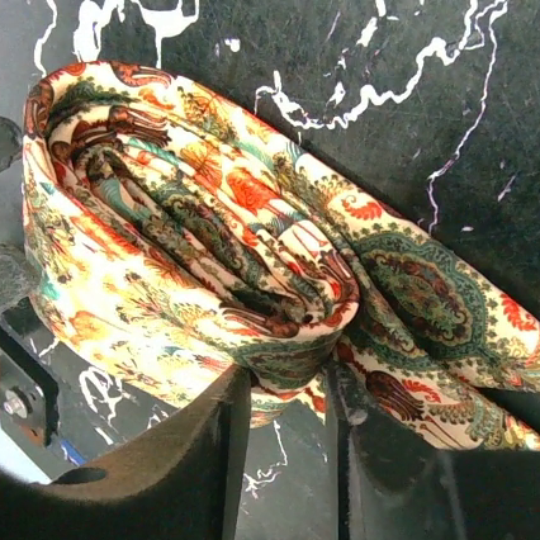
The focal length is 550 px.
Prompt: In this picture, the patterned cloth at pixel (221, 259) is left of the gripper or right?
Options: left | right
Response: left

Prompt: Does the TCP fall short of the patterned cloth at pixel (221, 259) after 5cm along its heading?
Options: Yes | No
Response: No

